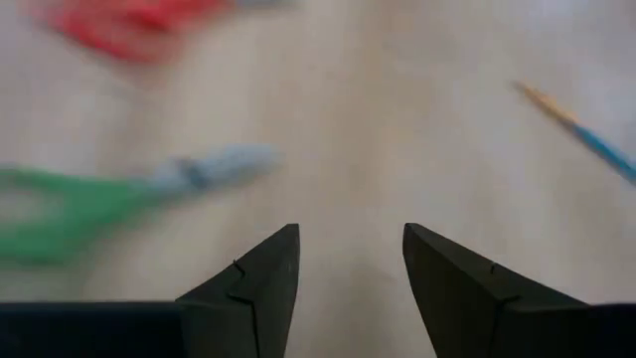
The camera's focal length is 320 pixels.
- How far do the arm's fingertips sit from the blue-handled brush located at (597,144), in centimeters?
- 16 cm from the fingertips.
